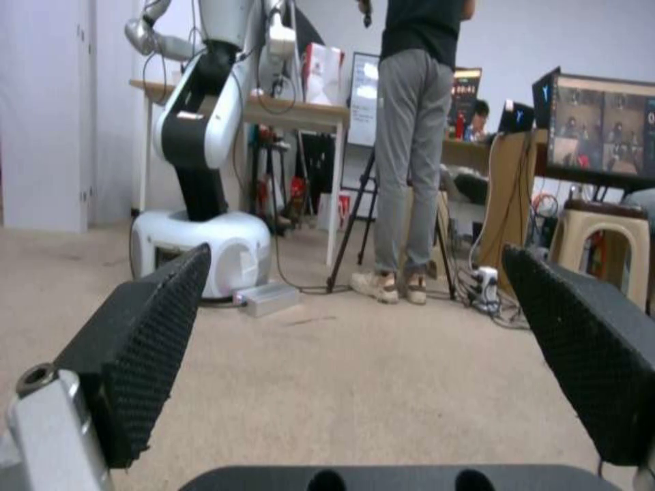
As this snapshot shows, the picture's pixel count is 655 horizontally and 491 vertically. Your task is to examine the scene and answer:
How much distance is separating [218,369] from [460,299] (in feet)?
4.031

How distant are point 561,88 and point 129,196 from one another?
2.547 m

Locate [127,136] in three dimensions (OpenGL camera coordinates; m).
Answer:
(-1.319, 0.540, -2.153)

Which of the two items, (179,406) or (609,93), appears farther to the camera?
(609,93)

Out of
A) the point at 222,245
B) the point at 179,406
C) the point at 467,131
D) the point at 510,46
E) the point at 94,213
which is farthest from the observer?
the point at 510,46

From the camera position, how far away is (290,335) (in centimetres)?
110.2

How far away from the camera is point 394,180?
1404 millimetres

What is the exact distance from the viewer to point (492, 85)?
352.3cm

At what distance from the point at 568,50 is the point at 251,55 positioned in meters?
3.651

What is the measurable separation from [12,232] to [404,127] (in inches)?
82.38

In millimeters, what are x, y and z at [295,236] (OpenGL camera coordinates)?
(-273, 54, -2727)

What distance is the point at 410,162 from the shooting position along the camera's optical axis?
1.485m

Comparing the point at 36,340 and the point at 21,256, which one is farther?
the point at 21,256

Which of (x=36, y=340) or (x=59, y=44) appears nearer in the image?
(x=36, y=340)

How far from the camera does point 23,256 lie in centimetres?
146.4

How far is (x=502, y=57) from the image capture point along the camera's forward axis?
347.3 cm

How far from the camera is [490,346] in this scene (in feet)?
3.916

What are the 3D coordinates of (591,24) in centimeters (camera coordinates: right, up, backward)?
(273.3, 173.0, -339.9)

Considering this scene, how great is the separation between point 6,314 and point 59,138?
1.083 metres

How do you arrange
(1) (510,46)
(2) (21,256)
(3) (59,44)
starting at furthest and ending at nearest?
(1) (510,46) → (3) (59,44) → (2) (21,256)

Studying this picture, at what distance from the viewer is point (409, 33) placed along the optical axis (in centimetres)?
133.2

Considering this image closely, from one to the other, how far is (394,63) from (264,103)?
66.9 centimetres

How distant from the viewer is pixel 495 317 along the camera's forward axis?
1.479 m
